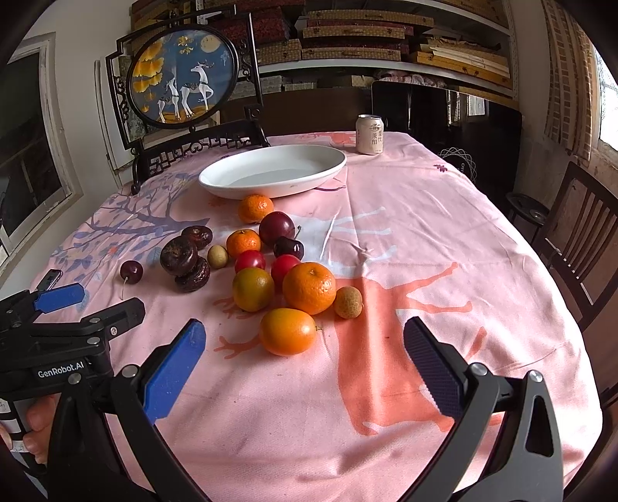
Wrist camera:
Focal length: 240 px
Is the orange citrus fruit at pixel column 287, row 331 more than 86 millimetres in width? no
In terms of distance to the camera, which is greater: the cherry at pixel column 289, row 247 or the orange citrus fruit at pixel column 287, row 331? the cherry
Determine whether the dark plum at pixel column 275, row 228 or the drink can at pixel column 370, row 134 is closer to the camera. the dark plum
